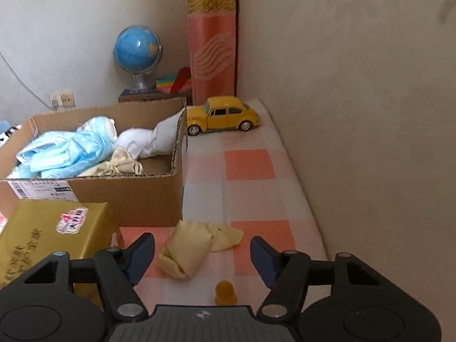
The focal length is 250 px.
3D distance between the yellow cloth at (192, 239) and the box at (148, 200) - 4.9 centimetres.
the toy car vs the yellow cloth at (192, 239) closest - The yellow cloth.
the yellow cloth at (192, 239) width (real) - 3.3 centimetres.
the box at (148, 200) distance from viewpoint - 19.5 centimetres.
